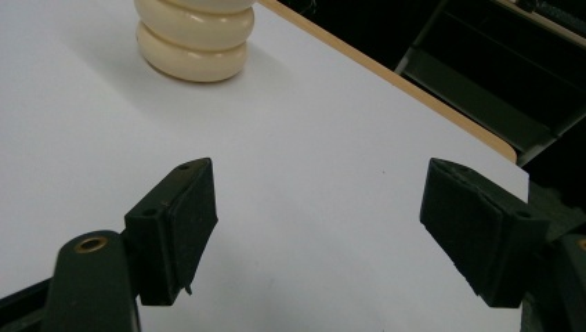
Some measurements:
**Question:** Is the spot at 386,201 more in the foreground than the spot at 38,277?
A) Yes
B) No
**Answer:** B) No

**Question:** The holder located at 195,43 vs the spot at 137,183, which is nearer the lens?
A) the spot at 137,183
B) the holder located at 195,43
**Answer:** A) the spot at 137,183

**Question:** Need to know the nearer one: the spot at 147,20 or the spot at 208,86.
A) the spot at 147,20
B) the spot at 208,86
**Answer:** A) the spot at 147,20

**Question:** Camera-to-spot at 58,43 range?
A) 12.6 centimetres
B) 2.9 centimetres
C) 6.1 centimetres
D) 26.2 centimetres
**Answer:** D) 26.2 centimetres

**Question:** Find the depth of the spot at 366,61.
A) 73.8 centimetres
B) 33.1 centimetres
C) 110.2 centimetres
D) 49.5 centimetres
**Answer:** D) 49.5 centimetres

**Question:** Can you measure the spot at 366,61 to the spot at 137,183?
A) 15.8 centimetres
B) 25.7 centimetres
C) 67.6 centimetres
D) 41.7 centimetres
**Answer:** D) 41.7 centimetres

